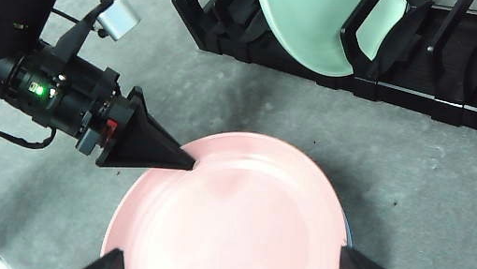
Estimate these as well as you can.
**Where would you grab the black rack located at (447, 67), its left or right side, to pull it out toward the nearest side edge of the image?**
Right

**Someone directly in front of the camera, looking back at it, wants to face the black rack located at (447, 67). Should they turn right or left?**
Left

